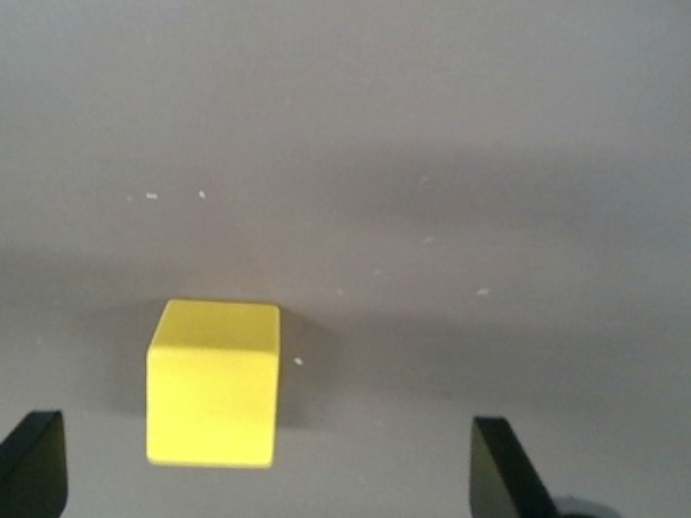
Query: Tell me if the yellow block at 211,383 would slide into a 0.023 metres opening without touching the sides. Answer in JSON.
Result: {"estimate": false}
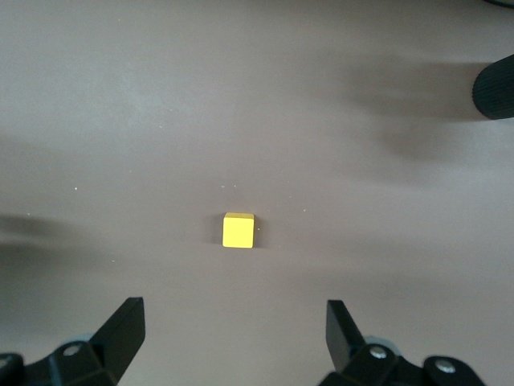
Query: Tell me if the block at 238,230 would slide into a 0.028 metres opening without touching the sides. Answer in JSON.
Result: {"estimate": false}
